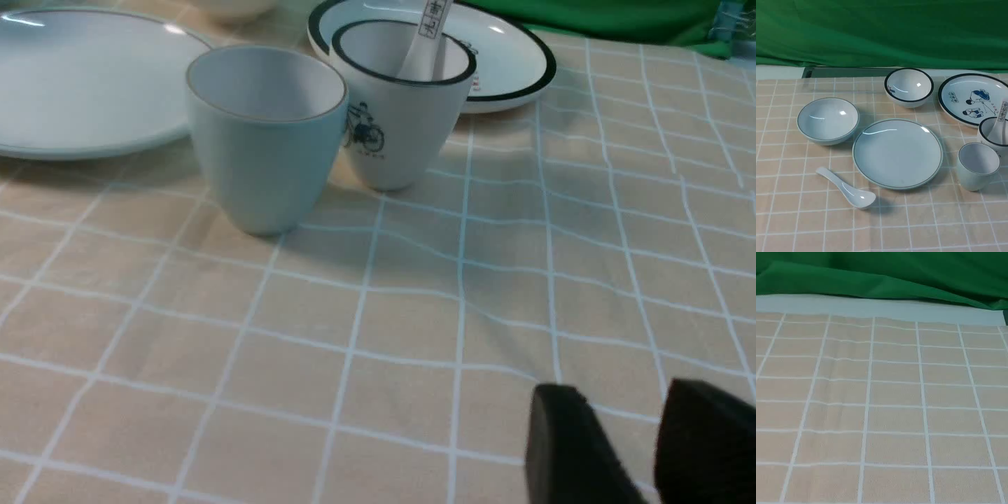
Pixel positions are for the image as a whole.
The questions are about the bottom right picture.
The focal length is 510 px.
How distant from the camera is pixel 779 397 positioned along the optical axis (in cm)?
44.0

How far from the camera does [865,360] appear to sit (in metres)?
0.503

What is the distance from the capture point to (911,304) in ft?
2.072

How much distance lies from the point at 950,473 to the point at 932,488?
0.069ft

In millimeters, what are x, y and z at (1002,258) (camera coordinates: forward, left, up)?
(616, -146, 147)

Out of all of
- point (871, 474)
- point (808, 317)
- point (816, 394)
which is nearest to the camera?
point (871, 474)

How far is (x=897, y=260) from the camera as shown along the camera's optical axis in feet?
2.089

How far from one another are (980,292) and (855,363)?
0.226 meters

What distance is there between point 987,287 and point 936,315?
0.084 metres

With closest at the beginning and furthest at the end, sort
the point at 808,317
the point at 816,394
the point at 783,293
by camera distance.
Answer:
1. the point at 816,394
2. the point at 808,317
3. the point at 783,293

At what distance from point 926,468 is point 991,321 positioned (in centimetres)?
28.8

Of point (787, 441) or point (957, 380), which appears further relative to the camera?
point (957, 380)

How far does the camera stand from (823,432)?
0.399 metres

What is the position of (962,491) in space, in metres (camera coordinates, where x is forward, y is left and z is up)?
(0.341, -0.054, -0.078)

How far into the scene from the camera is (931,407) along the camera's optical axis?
17.02 inches

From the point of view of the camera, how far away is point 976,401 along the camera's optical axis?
0.443 meters

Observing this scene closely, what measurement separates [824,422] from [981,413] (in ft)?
0.425

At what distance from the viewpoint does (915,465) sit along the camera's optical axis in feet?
1.198

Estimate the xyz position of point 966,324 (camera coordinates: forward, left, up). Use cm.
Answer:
(58.6, -9.8, 6.2)

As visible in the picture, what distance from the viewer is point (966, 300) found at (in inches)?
25.04

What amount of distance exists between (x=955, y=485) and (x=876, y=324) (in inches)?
10.57

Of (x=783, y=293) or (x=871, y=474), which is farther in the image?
(x=783, y=293)

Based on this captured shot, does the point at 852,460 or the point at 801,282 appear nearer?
the point at 852,460
